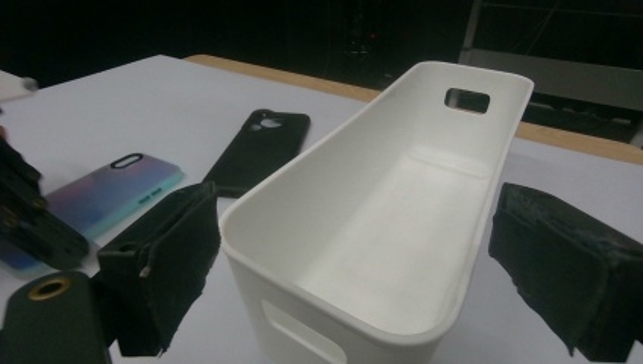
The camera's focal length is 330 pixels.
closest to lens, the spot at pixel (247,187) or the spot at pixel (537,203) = spot at pixel (537,203)
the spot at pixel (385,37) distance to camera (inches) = 78.8
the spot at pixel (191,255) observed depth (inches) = 3.2
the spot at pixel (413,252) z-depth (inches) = 9.7
